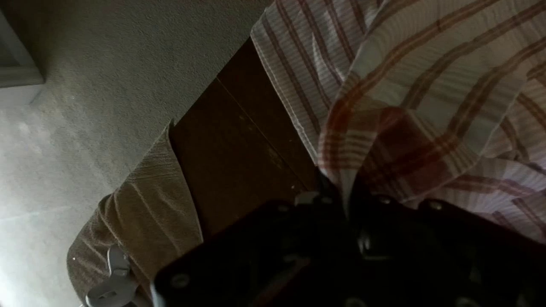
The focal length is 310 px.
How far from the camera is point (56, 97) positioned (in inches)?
74.89

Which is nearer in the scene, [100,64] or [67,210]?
[100,64]

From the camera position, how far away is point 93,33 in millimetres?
1612

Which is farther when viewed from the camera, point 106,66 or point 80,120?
point 80,120

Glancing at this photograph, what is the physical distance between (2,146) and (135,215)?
246.1 centimetres

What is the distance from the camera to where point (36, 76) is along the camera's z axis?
1.884 metres

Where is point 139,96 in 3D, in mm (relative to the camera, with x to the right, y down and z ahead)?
(-699, -302, 1613)

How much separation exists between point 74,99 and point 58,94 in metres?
0.138

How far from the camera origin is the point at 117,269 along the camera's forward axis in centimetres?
67.9

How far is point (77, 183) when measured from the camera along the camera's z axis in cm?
208.1

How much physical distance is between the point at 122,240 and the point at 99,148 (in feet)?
4.757

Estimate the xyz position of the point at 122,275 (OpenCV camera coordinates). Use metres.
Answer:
(-0.329, 0.261, 0.677)

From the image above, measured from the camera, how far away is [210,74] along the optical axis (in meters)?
1.391

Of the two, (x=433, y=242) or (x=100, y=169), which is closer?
(x=433, y=242)

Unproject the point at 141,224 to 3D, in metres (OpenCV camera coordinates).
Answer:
(-0.269, 0.141, 0.631)

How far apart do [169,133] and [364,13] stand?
372 millimetres

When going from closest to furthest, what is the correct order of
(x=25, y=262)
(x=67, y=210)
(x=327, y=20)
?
(x=327, y=20) → (x=67, y=210) → (x=25, y=262)

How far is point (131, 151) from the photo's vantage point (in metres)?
1.763

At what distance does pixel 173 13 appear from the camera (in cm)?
137.7

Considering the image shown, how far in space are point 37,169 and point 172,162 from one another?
225.9 centimetres

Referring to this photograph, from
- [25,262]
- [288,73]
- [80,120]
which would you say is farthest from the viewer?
[25,262]

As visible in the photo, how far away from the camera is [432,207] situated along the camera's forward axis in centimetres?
12.0

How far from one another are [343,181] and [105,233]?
69.4 cm
